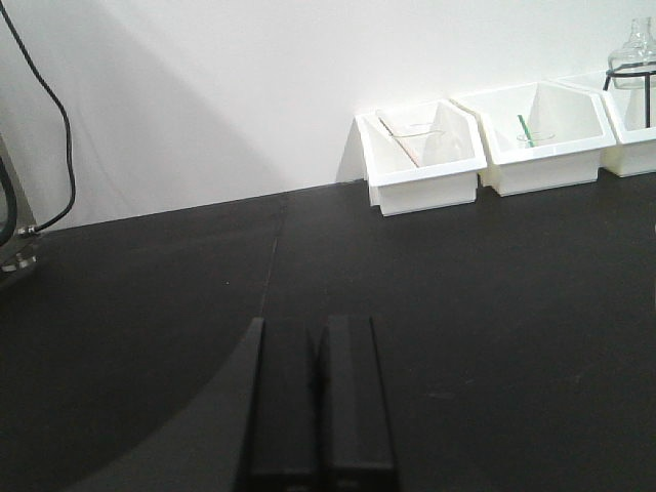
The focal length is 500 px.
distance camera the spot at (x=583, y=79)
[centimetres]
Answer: Around 82.4 cm.
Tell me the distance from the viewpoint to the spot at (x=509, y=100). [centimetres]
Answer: Around 83.3 cm.
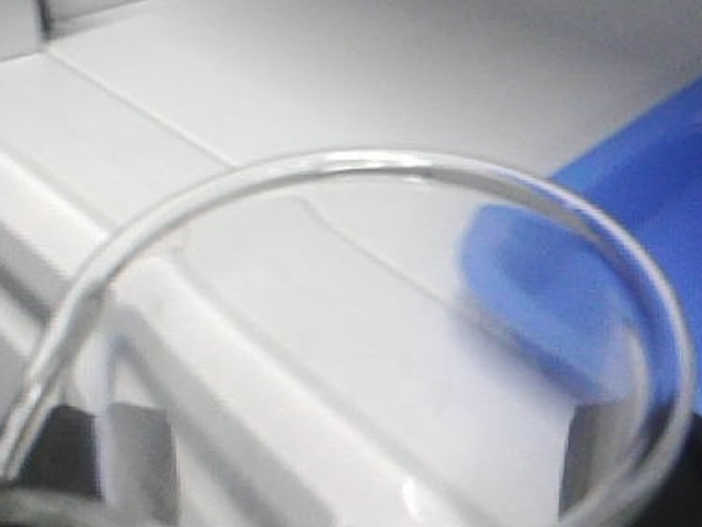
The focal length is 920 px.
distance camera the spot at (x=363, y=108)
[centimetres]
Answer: Around 43.1 cm.
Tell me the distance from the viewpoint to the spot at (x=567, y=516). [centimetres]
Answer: Around 8.7 cm.
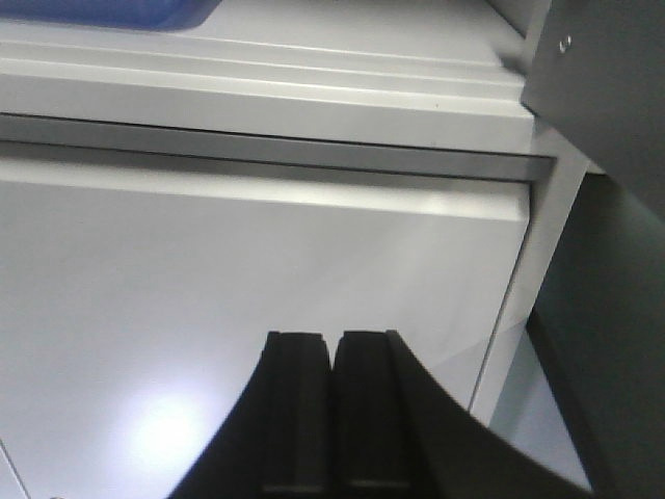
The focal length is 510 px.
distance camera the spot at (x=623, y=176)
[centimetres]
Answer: Around 21.9 cm.
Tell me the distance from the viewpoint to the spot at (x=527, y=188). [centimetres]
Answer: Around 32.8 cm.
